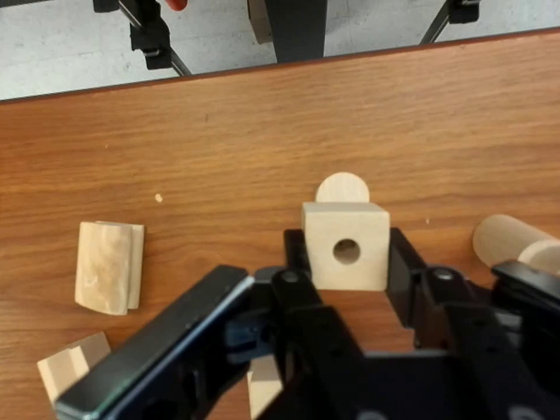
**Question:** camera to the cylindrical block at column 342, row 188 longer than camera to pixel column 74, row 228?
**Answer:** no

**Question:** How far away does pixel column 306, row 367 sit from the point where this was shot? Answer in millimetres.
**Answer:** 88 millimetres

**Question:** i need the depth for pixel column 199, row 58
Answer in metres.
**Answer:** 1.064 metres

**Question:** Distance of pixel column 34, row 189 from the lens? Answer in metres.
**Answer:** 0.284 metres

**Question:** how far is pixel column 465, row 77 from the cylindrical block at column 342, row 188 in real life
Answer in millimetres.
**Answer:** 109 millimetres

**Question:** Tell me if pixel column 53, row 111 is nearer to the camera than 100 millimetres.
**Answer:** no

